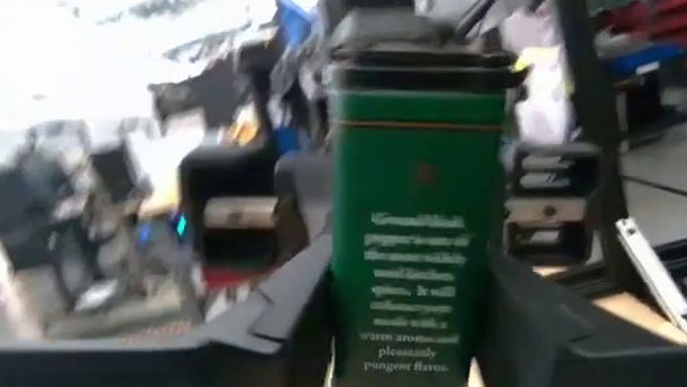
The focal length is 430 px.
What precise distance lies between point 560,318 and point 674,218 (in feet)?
10.596

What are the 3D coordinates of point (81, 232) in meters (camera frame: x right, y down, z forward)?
(-2.362, 0.351, 3.923)

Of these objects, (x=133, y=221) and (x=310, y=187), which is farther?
(x=133, y=221)

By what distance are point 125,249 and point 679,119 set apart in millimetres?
5749

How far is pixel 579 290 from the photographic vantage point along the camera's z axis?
0.602 metres

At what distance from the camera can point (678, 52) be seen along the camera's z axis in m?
4.310

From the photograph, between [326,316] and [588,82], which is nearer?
[326,316]

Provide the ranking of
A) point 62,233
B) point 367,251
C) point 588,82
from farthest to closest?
1. point 62,233
2. point 588,82
3. point 367,251

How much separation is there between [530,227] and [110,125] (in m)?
4.485

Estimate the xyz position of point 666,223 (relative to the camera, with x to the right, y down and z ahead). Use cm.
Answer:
(198.5, 18.3, 255.3)

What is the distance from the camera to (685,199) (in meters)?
2.798

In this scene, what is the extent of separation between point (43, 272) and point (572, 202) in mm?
4672

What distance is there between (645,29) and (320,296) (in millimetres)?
5803

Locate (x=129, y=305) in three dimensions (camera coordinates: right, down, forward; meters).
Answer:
(-1.939, 1.012, 3.941)

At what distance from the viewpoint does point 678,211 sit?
266.2 cm

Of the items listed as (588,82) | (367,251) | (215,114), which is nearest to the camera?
(367,251)

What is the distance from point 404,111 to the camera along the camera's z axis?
0.241 ft

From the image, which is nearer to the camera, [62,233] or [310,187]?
[310,187]

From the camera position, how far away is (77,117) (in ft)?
13.053

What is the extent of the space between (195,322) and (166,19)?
2969 mm

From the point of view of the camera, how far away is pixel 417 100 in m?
0.073

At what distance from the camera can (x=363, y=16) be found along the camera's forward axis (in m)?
0.233

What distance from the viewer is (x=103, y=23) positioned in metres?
3.942
